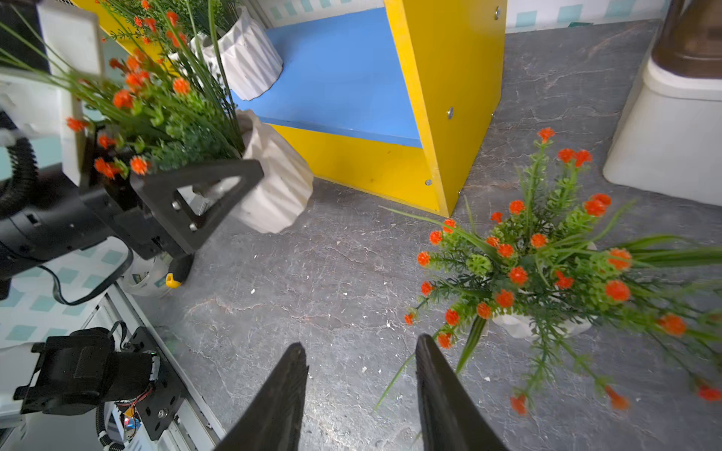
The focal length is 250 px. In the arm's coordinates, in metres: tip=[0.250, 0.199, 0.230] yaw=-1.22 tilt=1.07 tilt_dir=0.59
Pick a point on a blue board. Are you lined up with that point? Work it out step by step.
Blue board: pixel (339, 91)
Where the gripper would land if lowered straight down: (438, 379)
Error right in the image ≈ -0.052 m
Error up in the image ≈ 0.283 m
Image right, in the arm's axes = (cos(yaw), sin(yaw)) = (cos(-1.22), sin(-1.22)) = (0.344, -0.939)
Image up, in the arm's axes = (-sin(yaw), cos(yaw)) = (0.939, 0.344)
Move = error right × image right + error up × image up = -0.052 × (0.344, -0.939) + 0.283 × (0.939, 0.344) = (0.248, 0.146) m
New position = tip + move = (0.250, 0.199) + (0.248, 0.146) = (0.498, 0.345) m
Distance to move = √(0.248² + 0.146²) = 0.288 m
Lined up (within 0.02 m)? 0.288 ≥ 0.02, so no
